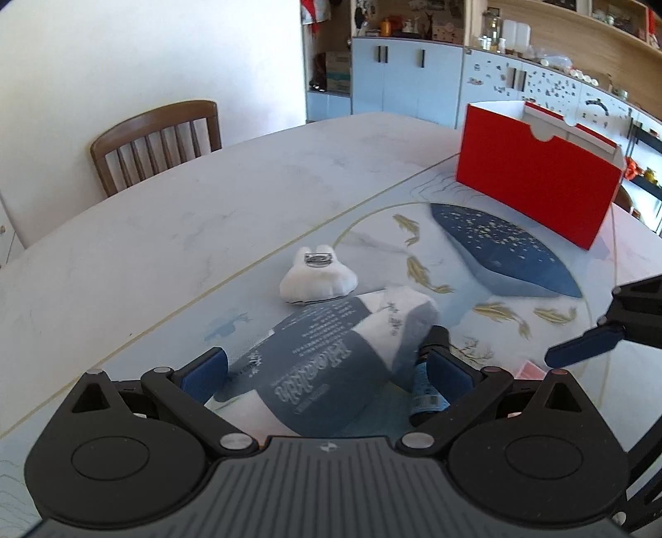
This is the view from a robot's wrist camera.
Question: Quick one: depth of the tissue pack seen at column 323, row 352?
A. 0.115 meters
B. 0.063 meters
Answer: A. 0.115 meters

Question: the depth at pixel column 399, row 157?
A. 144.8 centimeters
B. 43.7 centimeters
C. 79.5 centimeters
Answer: B. 43.7 centimeters

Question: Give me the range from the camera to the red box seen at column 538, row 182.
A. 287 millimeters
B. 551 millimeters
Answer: A. 287 millimeters

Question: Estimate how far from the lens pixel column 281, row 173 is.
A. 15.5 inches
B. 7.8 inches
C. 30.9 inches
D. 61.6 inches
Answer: A. 15.5 inches

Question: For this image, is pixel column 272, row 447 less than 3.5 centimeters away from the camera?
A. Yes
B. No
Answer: B. No

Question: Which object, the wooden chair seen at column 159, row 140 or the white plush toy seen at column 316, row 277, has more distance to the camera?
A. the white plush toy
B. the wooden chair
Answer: B. the wooden chair

